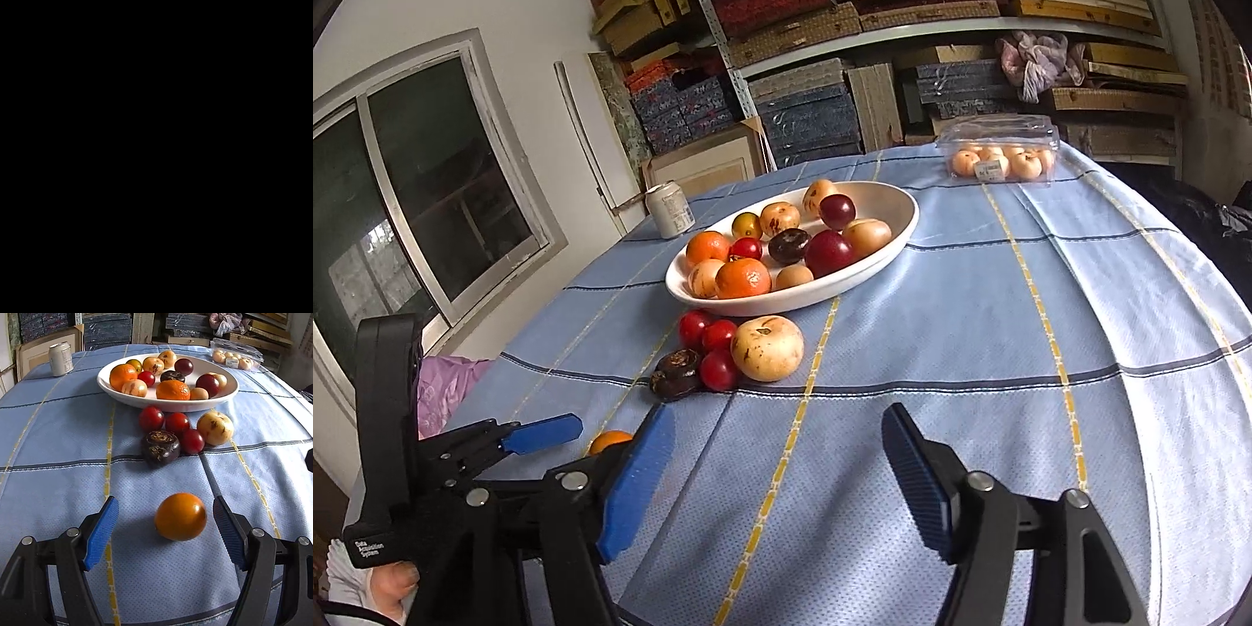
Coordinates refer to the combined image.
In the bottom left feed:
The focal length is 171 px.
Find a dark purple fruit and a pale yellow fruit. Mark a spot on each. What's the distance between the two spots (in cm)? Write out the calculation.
Dark purple fruit: pixel (160, 446), depth ≈ 17.1 cm
Pale yellow fruit: pixel (215, 428), depth ≈ 18.0 cm
Offset in the image plane ≈ 6.3 cm
Depth offset = 18.0 - 17.1 = 0.9 cm
Distance = sqrt(offset in the image plane^2 + depth offset^2) = sqrt(6.3^2 + 0.9^2) = 6.4 cm
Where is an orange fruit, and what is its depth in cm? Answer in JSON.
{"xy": [180, 516], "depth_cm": 10.9}
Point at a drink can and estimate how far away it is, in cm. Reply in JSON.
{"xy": [60, 358], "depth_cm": 32.3}
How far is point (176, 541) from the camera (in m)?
0.116
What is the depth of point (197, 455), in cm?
19.6
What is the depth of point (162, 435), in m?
0.184
